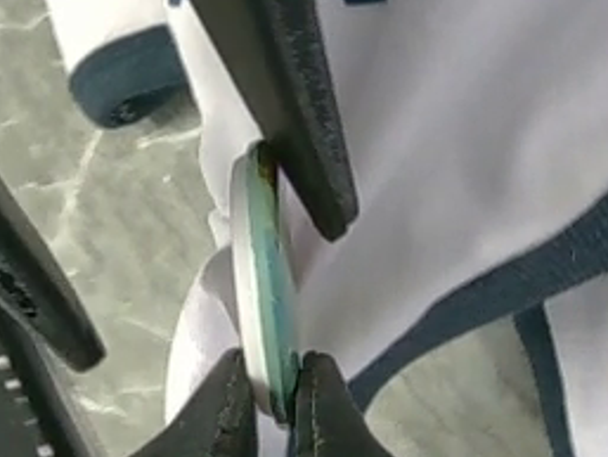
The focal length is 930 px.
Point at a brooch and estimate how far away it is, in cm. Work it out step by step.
Position in the image: (266, 290)
Edges: (250, 148), (277, 421)
Span in the image = √((277 - 250)² + (421 - 148)²) = 274 px
Actual span ≈ 3.9 cm
Depth = focal length · actual span / span in the image = 930 · 3.9 / 274 = 13.2 cm
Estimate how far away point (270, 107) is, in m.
0.13
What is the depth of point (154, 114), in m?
0.28
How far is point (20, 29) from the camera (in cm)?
32.1
